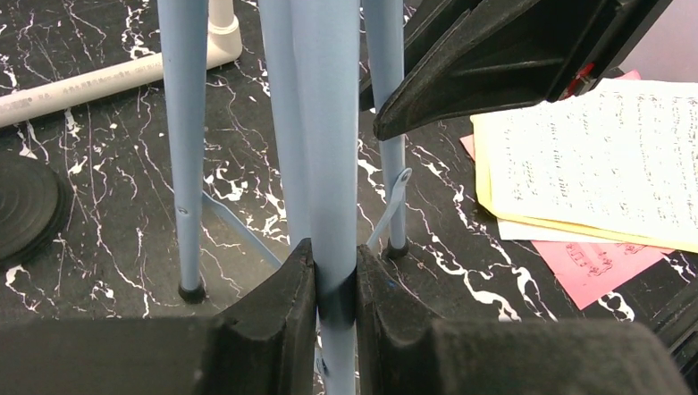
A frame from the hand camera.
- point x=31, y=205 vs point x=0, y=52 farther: point x=0, y=52
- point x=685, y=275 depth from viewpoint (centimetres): 39.8
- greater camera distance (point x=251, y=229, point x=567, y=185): point x=567, y=185
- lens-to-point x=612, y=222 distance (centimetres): 41.1
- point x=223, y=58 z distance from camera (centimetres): 42.5
